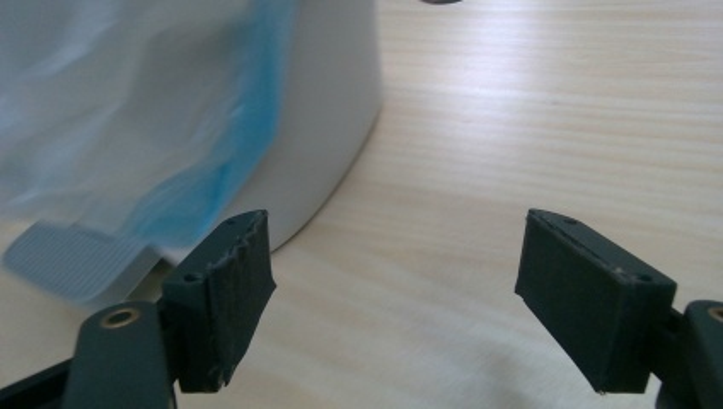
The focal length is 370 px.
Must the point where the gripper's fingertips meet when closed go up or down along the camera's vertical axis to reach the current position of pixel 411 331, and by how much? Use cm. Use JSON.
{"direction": "down", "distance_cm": 4.3}

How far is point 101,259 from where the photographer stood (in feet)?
0.49

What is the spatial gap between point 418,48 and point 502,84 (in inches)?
2.77

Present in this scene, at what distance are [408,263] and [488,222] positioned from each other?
4.1 centimetres

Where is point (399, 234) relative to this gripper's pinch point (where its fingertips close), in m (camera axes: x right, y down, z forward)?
(0.009, 0.007, 0.058)

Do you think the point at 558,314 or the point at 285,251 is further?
the point at 285,251

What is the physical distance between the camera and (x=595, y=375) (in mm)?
69

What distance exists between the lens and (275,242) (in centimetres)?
17.1

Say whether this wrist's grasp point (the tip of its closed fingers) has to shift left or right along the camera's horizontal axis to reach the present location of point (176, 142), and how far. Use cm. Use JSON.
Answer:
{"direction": "left", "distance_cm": 6.5}

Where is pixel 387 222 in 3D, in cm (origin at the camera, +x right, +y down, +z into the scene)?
(1.3, 0.9, 17.5)

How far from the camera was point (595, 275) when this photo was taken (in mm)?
68

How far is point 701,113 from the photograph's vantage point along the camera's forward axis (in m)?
0.19

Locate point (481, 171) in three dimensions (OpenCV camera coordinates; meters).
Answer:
(0.060, -0.016, 0.185)

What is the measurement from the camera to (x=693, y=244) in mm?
146

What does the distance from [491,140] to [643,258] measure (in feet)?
0.28

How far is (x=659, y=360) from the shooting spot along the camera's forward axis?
6.2 cm

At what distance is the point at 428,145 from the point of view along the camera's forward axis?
0.663 feet

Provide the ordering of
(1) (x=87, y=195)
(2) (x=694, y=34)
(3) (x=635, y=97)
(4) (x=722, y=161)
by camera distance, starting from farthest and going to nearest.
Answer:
(2) (x=694, y=34) > (3) (x=635, y=97) > (4) (x=722, y=161) > (1) (x=87, y=195)

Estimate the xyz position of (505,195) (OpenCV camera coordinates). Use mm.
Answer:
(68, -4, 174)

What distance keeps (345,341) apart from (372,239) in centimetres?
4.7

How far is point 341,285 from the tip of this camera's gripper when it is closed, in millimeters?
58

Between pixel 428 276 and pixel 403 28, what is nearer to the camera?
pixel 428 276

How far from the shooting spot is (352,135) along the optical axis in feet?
0.64

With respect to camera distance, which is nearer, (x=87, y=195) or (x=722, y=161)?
(x=87, y=195)

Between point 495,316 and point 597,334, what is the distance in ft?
0.25

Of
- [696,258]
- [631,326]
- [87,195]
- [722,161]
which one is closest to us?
[631,326]
